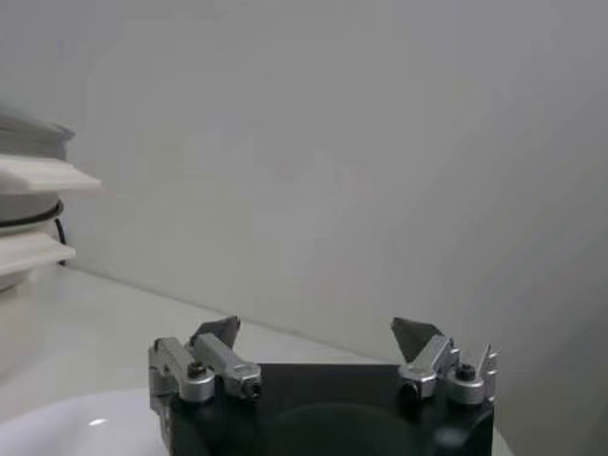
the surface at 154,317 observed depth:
54.2 centimeters
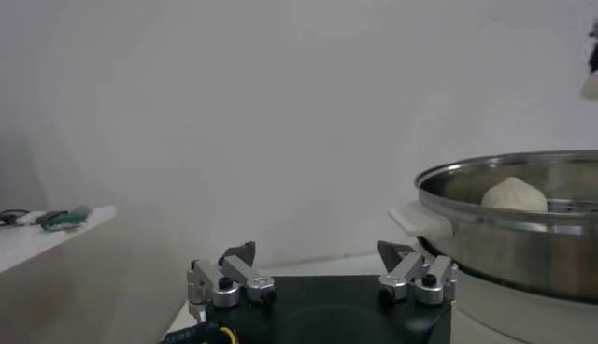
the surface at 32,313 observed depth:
72.5 centimeters
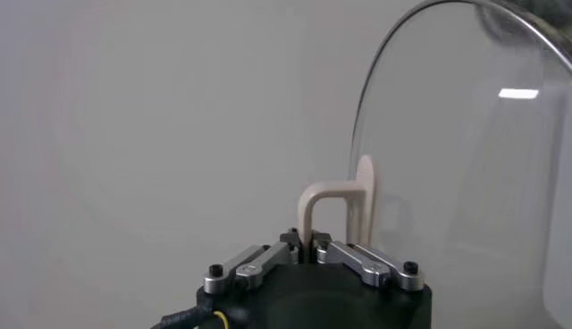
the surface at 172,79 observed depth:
59.5 centimeters
